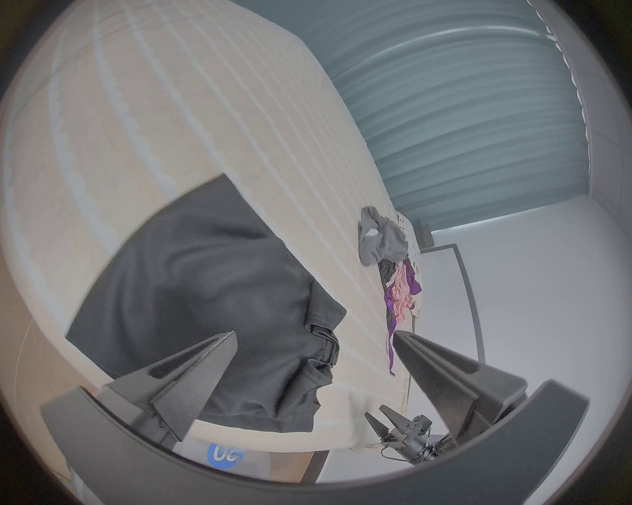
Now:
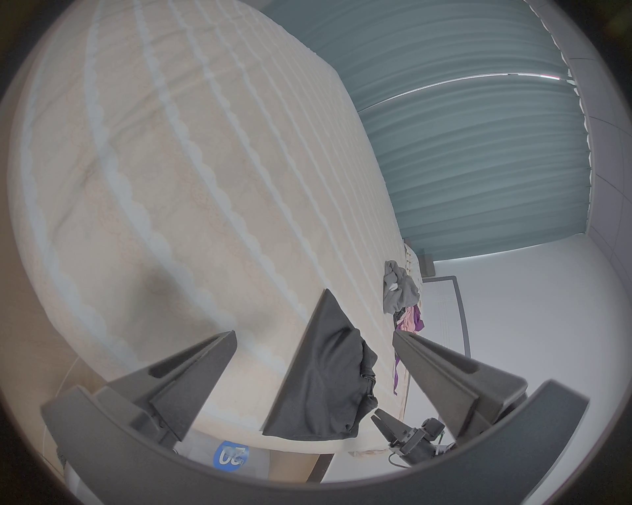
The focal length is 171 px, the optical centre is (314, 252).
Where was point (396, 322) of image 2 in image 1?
[385, 283]
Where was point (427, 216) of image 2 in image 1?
[419, 181]
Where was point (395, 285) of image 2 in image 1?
[374, 231]
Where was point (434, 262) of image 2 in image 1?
[432, 232]
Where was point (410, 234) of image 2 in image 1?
[403, 203]
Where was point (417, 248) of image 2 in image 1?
[412, 218]
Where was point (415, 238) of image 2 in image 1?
[409, 208]
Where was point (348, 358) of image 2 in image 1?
[262, 285]
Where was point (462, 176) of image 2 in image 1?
[452, 134]
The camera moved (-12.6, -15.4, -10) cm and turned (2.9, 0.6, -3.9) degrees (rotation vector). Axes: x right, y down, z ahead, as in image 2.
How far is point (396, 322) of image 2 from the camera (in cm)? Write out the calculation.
Match in image 1: (385, 283)
Lens distortion: too large to triangulate
Depth by eye ~ 71.6 cm
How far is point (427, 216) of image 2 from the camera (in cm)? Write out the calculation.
Match in image 1: (419, 181)
Lens distortion: too large to triangulate
Depth by eye ~ 145.4 cm
